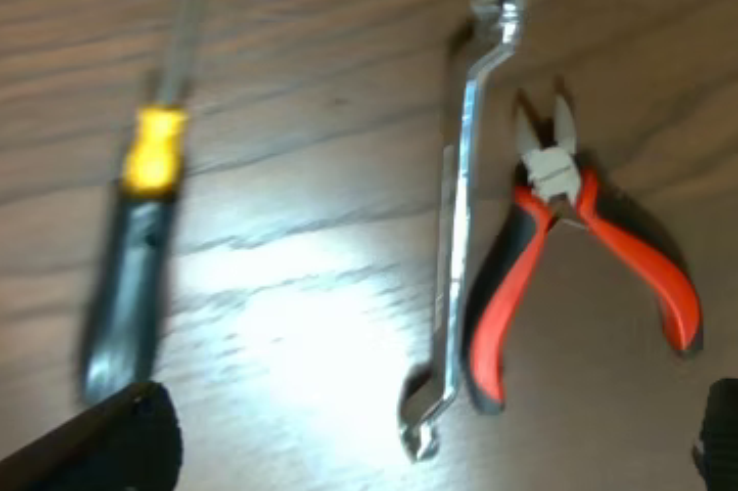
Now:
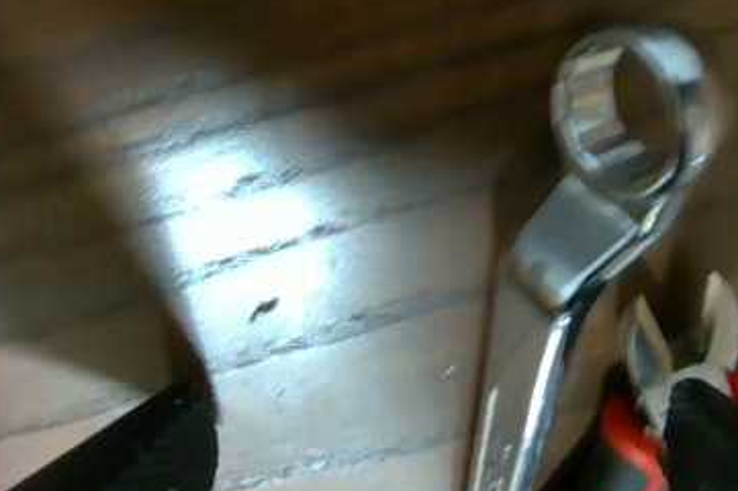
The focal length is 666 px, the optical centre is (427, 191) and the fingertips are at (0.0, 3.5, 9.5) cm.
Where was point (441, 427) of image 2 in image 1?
[424, 198]
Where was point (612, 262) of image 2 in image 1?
[493, 59]
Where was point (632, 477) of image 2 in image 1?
[529, 222]
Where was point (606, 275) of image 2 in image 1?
[490, 65]
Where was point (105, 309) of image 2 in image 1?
[265, 96]
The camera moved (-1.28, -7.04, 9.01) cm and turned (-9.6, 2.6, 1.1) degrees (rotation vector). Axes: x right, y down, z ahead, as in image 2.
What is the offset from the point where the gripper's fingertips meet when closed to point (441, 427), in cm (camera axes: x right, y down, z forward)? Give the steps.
Match in image 1: (424, 198)
Lens distortion: small
Without the rotation = (424, 198) rotated by (9.6, -2.6, -1.1) degrees = (393, 86)
Disparity in y = 86 - 427 = -341 px
Pixels from centre = 86 - 191 = -105 px
Depth = (focal length * move down - pixels from centre * move ahead) / disparity = (666 * (-7.04) - (-105) * 9.01) / (-341) = (-4688.64 - (-946.05)) / (-341) = -3742.59 / (-341) = 11.0 cm
Right of the camera = (x - centre x) * depth / focal length = (441 - 427) * 11.0 / 666 = 0.2 cm
Down from the camera = (y - centre y) * depth / focal length = (427 - 191) * 11.0 / 666 = 3.9 cm
From the fingertips = (right, down, depth) - fingertips = (0.2, 3.9, 11.0) - (0.0, 3.5, 9.5) = (0.2, 0.4, 1.5) cm
Between the fingers? maybe
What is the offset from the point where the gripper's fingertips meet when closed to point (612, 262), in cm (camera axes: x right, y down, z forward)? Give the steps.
Match in image 1: (493, 59)
Lens distortion: small
Without the rotation = (493, 59) rotated by (9.6, -2.6, -1.1) degrees = (461, -62)
Disparity in y = -62 - 262 = -324 px
Pixels from centre = -62 - 191 = -253 px
Depth = (focal length * move down - pixels from centre * move ahead) / disparity = (666 * (-7.04) - (-253) * 9.01) / (-324) = (-4688.64 - (-2279.53)) / (-324) = -2409.11 / (-324) = 7.4 cm
Right of the camera = (x - centre x) * depth / focal length = (612 - 427) * 7.4 / 666 = 2.1 cm
Down from the camera = (y - centre y) * depth / focal length = (262 - 191) * 7.4 / 666 = 0.8 cm
From the fingertips = (right, down, depth) - fingertips = (2.1, 0.8, 7.4) - (0.0, 3.5, 9.5) = (2.1, -2.7, -2.1) cm
Between the fingers? no
